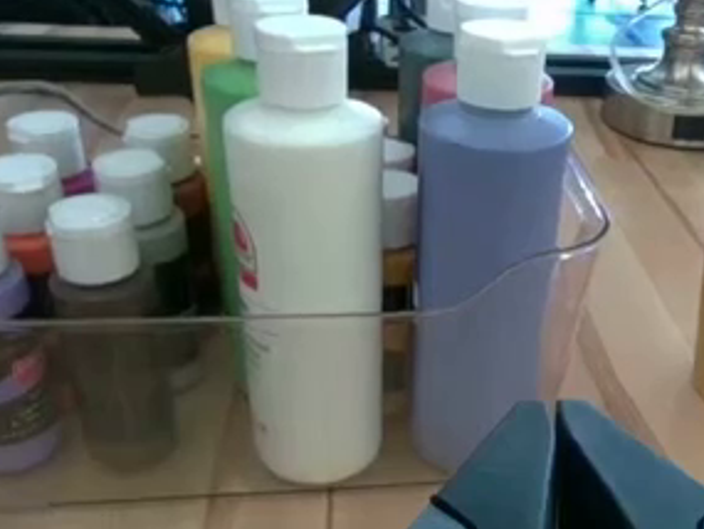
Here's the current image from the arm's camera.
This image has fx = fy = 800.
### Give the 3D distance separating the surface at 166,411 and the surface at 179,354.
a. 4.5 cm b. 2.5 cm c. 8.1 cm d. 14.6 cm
b

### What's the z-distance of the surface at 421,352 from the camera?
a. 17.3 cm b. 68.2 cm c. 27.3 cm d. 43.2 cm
c

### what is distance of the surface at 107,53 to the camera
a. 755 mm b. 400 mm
a

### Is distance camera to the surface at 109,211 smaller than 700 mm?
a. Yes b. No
a

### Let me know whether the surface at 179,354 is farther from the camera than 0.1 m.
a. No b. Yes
b

